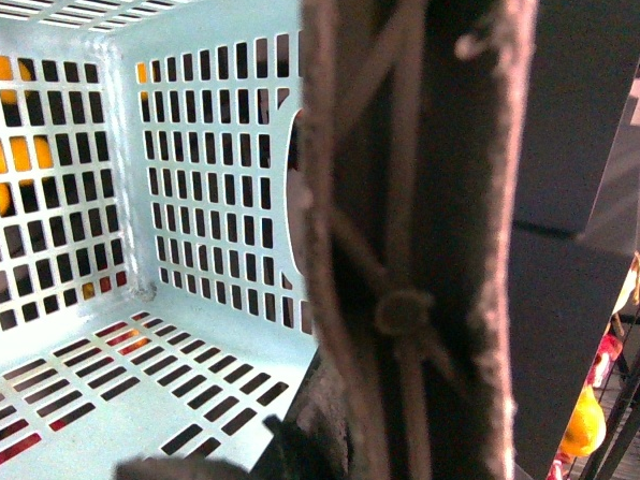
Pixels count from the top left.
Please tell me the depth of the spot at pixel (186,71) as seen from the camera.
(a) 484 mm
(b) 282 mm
b
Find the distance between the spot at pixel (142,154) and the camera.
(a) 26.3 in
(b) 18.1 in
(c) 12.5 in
c
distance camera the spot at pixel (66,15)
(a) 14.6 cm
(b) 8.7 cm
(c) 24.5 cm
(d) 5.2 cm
c
